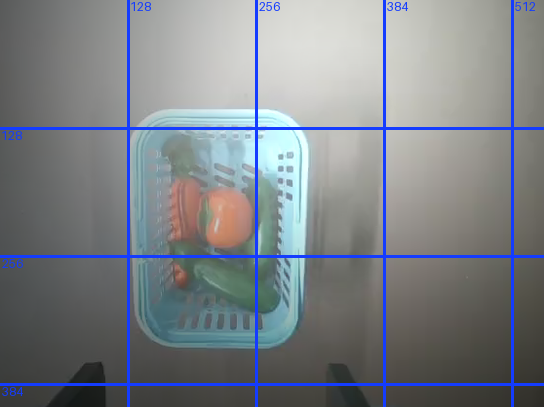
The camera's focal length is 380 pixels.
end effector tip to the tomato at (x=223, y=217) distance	351 mm
